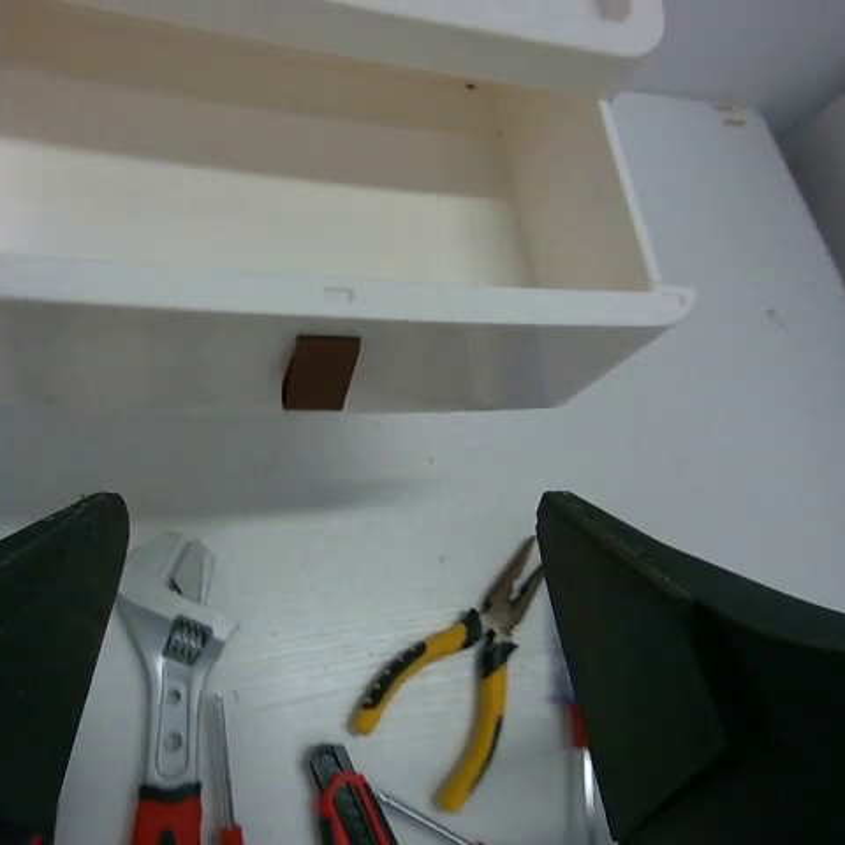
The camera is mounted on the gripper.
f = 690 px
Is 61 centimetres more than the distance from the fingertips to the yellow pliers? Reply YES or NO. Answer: YES
